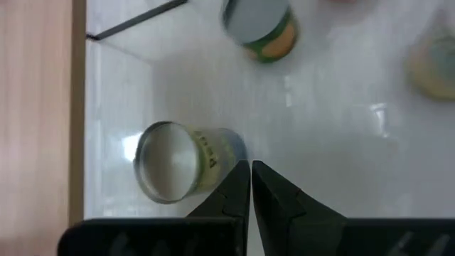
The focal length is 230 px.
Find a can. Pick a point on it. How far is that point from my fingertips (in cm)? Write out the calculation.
Where the fingertips would meet: at (251, 170), depth ≈ 11.0 cm
Can: at (187, 157), depth ≈ 18.1 cm
Forward = object depth - fingertip depth = 18.1 - 11.0 = 7.1 cm
Right of the fingertips ≈ -4.3 cm
Down from the fingertips ≈ 0.2 cm
Straight-line distance = √(forward² + right² + down²) = √(7.1² + (-4.3)² + 0.2²) = 8.3 cm
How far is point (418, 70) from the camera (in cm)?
19.3
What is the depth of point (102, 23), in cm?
39.1
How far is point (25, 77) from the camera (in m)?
0.198
